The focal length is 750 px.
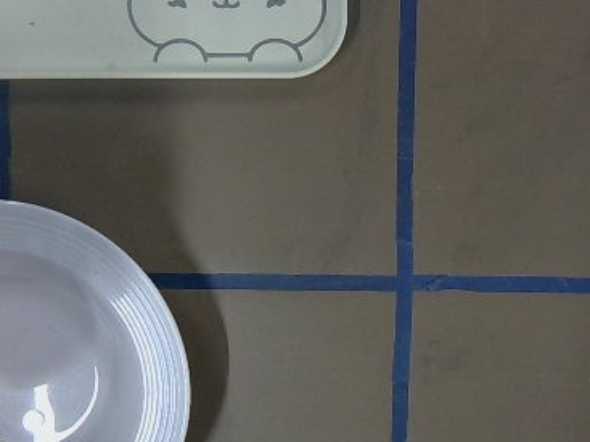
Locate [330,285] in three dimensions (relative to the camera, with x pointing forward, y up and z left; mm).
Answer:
(463, -40, -22)

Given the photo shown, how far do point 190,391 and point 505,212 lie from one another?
0.23 meters

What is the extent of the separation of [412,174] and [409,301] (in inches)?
3.11

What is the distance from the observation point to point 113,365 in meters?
0.47

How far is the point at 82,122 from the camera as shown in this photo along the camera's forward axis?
46.6 centimetres

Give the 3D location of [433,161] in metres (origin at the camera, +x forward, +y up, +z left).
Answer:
(0.451, 0.036, -0.084)

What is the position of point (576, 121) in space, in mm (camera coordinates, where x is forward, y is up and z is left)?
(441, 60, -169)

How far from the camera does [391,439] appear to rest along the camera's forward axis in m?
0.47

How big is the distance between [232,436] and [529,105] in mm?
278

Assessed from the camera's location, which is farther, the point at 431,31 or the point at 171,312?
the point at 171,312

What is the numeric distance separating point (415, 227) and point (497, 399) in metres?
0.12

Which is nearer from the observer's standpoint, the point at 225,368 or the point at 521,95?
the point at 521,95

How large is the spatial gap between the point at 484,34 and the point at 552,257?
0.14 metres

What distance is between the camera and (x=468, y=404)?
46.3 centimetres

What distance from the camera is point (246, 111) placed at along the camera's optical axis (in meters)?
0.46

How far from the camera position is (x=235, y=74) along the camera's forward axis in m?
0.45

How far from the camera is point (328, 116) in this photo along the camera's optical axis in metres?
0.45

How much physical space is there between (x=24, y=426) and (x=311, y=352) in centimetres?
18.7

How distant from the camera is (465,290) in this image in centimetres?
45.7

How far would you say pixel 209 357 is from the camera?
1.555ft

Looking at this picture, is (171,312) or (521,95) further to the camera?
(171,312)
